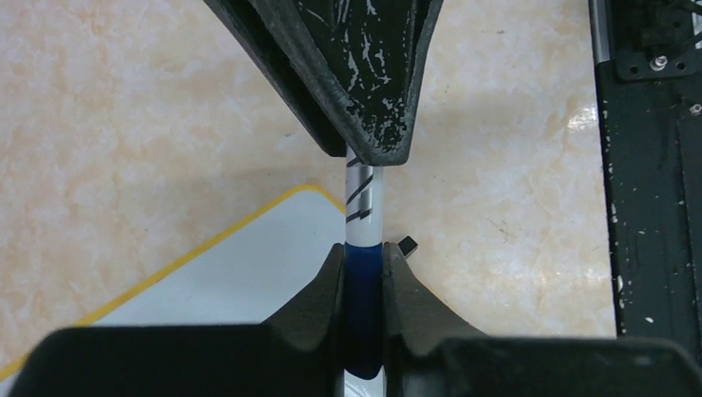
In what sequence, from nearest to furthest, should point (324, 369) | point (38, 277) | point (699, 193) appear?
point (324, 369) → point (699, 193) → point (38, 277)

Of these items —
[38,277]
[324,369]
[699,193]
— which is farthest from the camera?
[38,277]

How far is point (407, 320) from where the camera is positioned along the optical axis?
0.08 m

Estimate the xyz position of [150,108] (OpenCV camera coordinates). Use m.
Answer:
(-0.217, -0.098, 0.453)

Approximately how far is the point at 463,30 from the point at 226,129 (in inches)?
10.37

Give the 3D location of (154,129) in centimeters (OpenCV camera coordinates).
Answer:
(-21.1, -7.5, 45.0)

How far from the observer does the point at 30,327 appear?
0.45 metres

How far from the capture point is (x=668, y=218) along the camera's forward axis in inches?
14.16

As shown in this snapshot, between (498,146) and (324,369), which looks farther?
(498,146)

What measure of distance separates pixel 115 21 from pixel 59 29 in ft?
0.23

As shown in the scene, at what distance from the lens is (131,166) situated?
0.45 meters

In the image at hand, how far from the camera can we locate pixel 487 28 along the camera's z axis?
405 mm

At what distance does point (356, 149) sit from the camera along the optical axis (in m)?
0.10

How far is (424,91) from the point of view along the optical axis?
1.342ft

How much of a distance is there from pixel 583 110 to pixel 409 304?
1.231 feet

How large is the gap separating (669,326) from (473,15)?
343 mm

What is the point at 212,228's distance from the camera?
42.8 cm

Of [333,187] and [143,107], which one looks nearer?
[333,187]

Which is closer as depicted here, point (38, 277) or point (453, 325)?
point (453, 325)

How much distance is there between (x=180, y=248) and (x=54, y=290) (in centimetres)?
15.0

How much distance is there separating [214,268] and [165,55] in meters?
0.28

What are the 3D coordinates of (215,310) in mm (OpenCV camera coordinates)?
(-90, 75, 279)

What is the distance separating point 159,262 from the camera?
0.43 meters
